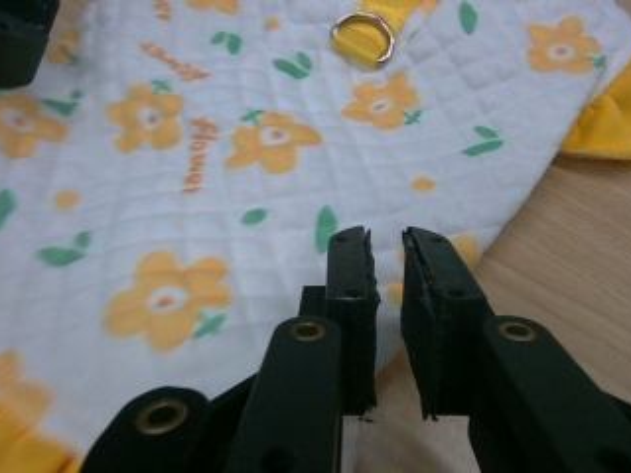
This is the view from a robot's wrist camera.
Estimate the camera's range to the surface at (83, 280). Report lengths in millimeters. 100 millimeters
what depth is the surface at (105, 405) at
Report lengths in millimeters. 88 millimeters
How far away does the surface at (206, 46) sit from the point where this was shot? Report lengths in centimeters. 16.8 centimeters
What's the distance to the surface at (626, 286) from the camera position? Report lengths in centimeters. 11.5 centimeters
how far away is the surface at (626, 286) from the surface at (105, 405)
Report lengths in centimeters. 13.4 centimeters
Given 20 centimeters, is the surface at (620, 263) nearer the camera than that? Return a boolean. True
